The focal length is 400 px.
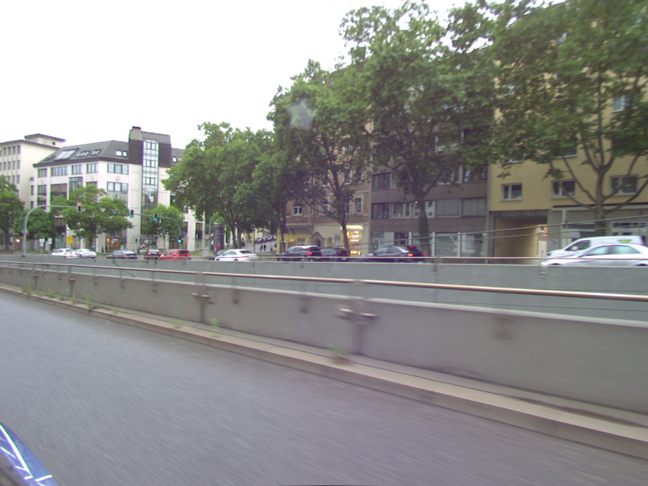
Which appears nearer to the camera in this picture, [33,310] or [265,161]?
[33,310]

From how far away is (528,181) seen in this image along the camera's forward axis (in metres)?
31.8

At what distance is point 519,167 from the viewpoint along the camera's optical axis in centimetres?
3229

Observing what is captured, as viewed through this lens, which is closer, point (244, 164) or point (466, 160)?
point (466, 160)

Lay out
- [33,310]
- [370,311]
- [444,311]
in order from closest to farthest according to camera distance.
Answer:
[33,310] < [444,311] < [370,311]

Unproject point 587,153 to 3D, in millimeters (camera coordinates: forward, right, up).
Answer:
(23682, 15676, 5173)

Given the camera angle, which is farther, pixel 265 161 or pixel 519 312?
pixel 265 161

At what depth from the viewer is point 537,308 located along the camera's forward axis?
11833 millimetres

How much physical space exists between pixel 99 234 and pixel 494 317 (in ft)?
254

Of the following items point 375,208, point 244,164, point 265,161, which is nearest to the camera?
point 265,161

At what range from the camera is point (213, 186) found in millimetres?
52269

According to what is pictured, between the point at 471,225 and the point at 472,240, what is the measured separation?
9.38 ft

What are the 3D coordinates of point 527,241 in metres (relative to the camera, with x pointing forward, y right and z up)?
(39.98, 20.30, 0.11)

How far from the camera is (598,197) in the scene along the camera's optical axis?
23841mm

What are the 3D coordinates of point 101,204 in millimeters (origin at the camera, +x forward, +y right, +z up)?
(80442, -43664, 7444)

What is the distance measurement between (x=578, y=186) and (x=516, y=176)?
4.60 metres

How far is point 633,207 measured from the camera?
2669 centimetres

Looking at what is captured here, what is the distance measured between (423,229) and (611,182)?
1342 centimetres

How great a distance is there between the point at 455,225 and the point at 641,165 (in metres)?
13.9

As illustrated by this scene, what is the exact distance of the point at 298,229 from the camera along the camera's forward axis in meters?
49.5

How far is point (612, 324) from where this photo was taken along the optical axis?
420 inches

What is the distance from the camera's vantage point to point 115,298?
9.50m

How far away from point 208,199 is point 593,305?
44757 millimetres
